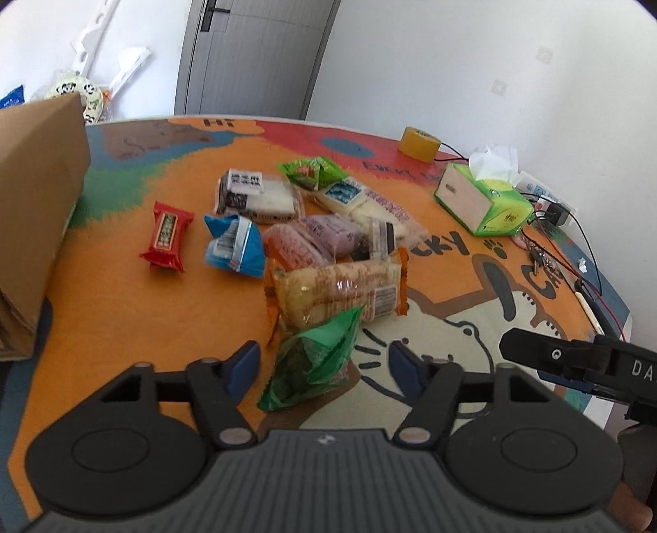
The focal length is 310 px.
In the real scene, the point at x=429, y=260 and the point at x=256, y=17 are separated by 183.0cm, point to point.
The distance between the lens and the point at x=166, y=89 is 135.5cm.
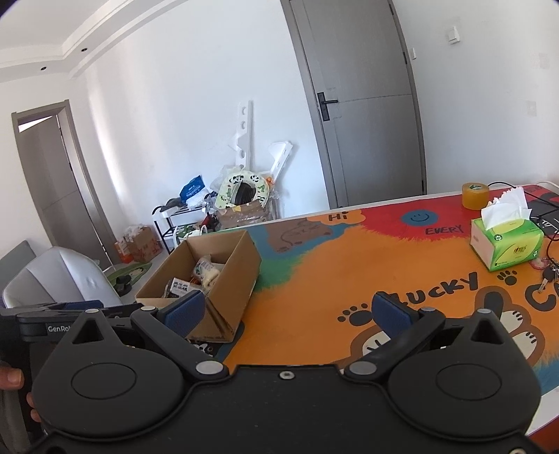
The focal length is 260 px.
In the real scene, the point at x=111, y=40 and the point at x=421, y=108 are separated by 285.9cm, point to point.
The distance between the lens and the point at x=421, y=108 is 164.1cm.
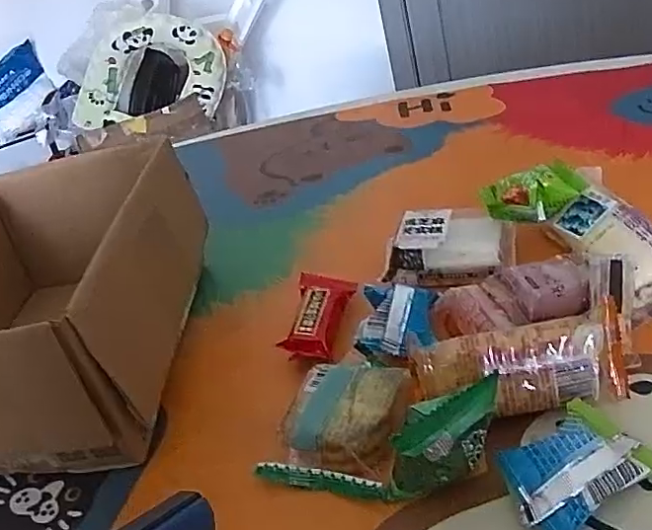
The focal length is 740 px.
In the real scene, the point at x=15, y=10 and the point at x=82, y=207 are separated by 187.4cm, point to point.
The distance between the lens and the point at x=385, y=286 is 40.8cm.
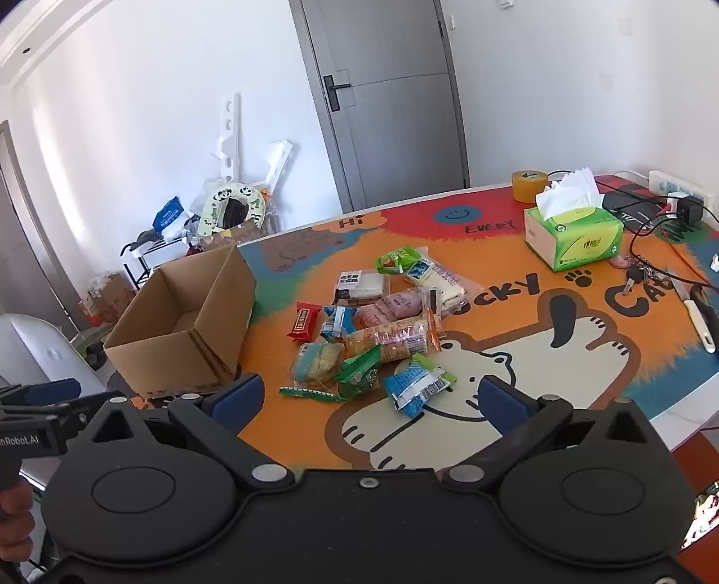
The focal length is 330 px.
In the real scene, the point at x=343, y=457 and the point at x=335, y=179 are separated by 195.6cm, point to point.
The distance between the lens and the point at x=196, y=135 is 171.5cm.
